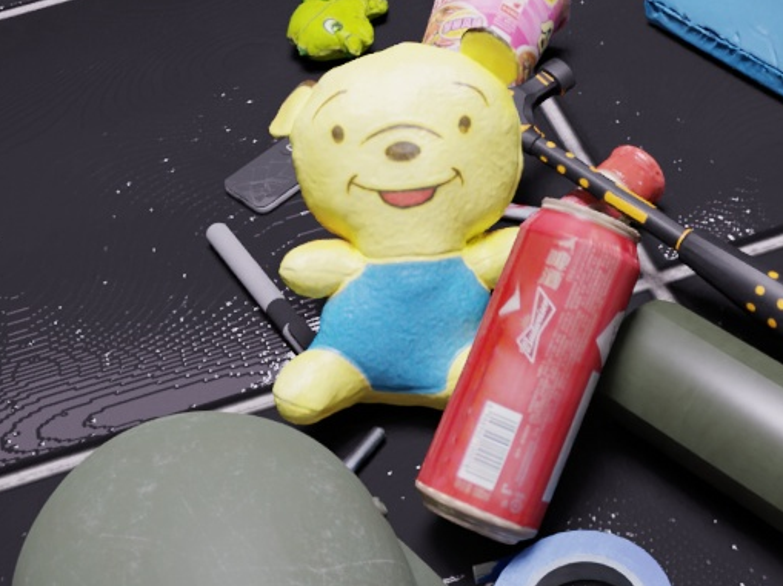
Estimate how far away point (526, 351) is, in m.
0.69
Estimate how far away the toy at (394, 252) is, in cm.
79.6
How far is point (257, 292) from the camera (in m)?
0.87
